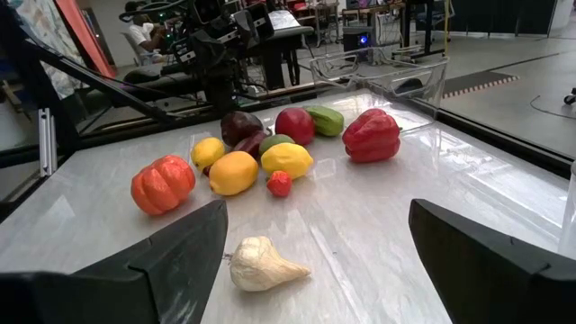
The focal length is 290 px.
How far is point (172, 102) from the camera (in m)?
0.96
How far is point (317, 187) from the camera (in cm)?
39.2
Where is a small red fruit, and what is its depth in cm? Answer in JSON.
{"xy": [279, 184], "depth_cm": 37.1}
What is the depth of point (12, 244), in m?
0.38
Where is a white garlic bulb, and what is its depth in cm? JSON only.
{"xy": [261, 270], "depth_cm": 24.6}
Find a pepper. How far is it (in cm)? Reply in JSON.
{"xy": [371, 139], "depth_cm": 40.0}
